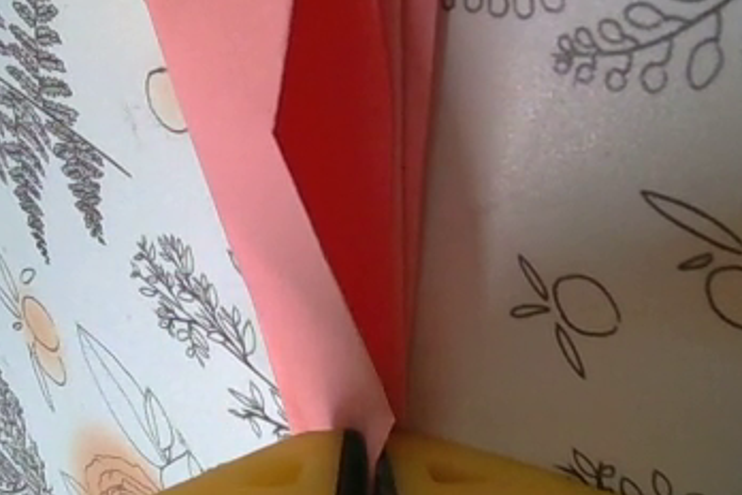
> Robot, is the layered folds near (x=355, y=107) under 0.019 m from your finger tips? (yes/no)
No.
